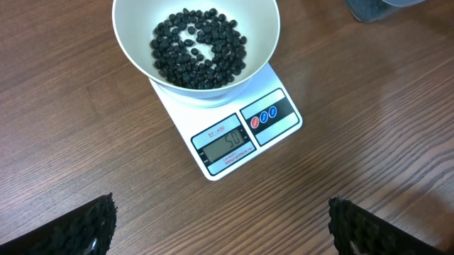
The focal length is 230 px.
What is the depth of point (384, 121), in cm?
35.0
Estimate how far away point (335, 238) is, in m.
0.10
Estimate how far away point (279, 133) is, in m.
0.31
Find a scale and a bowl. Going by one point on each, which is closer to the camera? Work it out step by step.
Scale: at (232, 125), depth ≈ 29.5 cm
Bowl: at (137, 14), depth ≈ 25.5 cm
Comparison: 25.5 < 29.5
Closer: bowl
